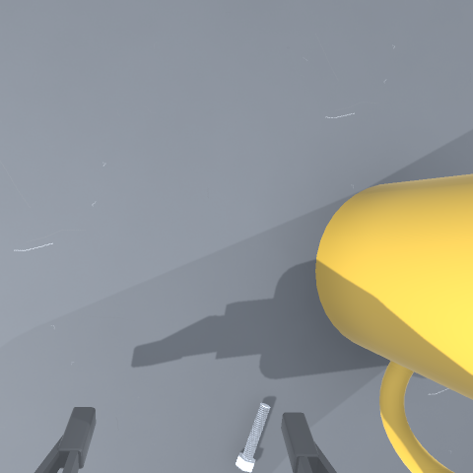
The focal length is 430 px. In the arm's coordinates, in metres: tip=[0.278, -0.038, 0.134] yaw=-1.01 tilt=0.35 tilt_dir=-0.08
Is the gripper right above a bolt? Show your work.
Bolt: at (253, 439)
Where the gripper would land: (171, 381)
Error right in the image ≈ 0.039 m
Error up in the image ≈ -0.027 m
Image right, in the arm's axes = (cos(yaw), sin(yaw)) = (cos(-1.01), sin(-1.01)) = (0.532, -0.847)
Image up, in the arm's axes = (-sin(yaw), cos(yaw)) = (0.847, 0.532)
Move = error right × image right + error up × image up = 0.039 × (0.532, -0.847) + (-0.027) × (0.847, 0.532) = (-0.002, -0.047) m
New position = tip + move = (0.278, -0.038) + (-0.002, -0.047) = (0.276, -0.085) m
Length of the move = √((-0.002)² + (-0.047)²) = 0.047 m
Lined up (within 0.02 m)? 0.047 ≥ 0.02, so no
